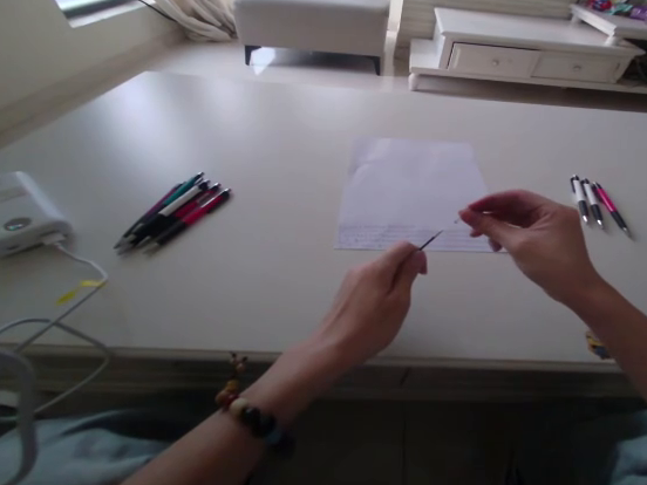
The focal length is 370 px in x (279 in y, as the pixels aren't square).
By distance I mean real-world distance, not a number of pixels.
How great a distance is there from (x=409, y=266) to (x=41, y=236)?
0.39 metres

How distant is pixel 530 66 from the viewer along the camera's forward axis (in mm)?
1288

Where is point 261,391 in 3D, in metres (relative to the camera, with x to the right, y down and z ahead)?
(-0.032, 0.117, 0.283)

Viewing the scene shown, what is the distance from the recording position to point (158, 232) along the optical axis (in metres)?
0.48

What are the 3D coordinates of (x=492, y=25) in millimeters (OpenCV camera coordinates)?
(730, -1265, 1303)

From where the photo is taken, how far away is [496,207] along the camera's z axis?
292 mm

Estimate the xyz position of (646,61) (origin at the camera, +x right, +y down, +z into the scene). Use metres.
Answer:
(1.603, -1.154, 1.340)

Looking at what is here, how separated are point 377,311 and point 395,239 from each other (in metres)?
0.18

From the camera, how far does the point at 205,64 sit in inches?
72.20

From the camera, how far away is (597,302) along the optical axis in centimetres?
24.2

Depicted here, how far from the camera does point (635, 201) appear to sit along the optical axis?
0.47m

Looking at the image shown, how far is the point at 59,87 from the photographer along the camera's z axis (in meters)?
1.55

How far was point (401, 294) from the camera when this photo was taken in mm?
309

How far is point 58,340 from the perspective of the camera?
383 millimetres
